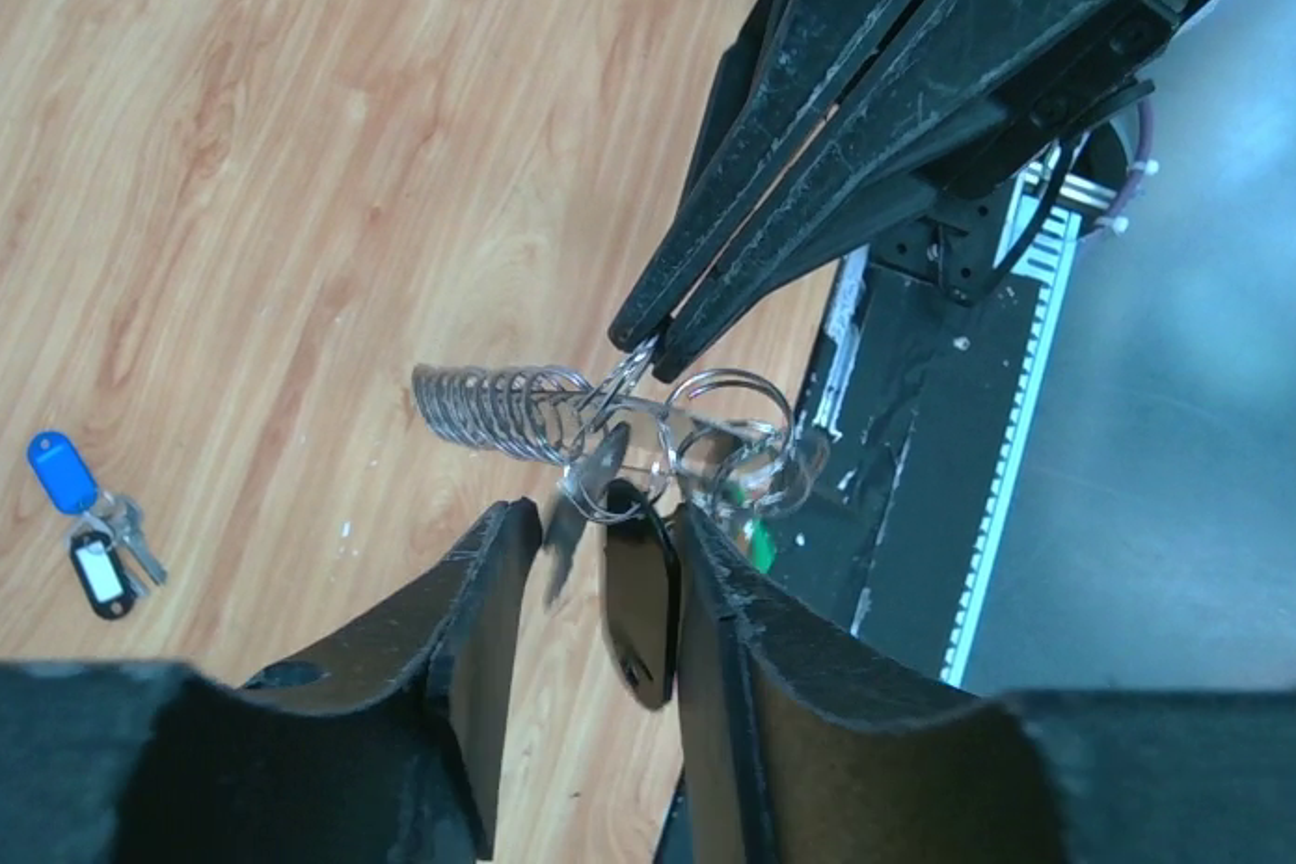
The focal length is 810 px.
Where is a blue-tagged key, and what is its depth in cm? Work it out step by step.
Pixel: (58, 468)
Edge pixels: (38, 434), (87, 511)
Apparent size = √((87 - 38)² + (511 - 434)²) = 91 px
True size ≈ 5.0 cm
Depth = focal length · true size / apparent size = 810 · 5.0 / 91 = 44.5 cm
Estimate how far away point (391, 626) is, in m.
0.09
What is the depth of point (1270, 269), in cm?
48.7
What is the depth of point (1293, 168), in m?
0.50
